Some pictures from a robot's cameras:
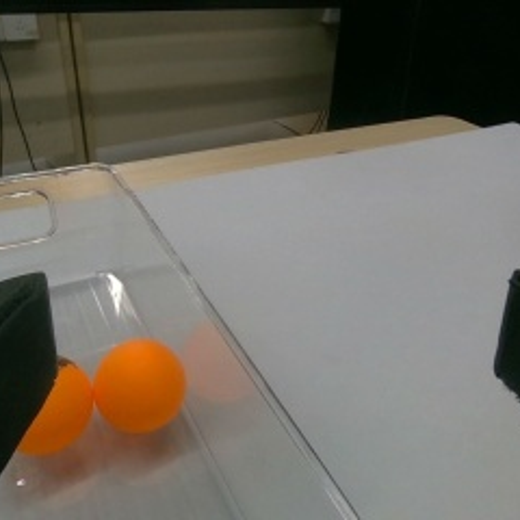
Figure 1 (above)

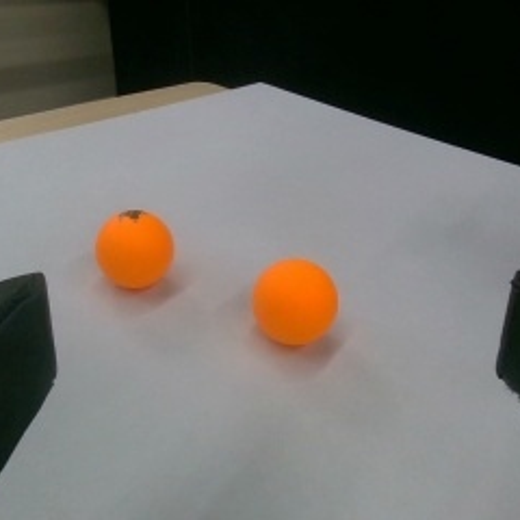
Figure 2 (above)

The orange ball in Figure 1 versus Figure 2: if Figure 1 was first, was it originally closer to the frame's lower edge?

yes

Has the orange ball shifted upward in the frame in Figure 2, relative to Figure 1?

yes

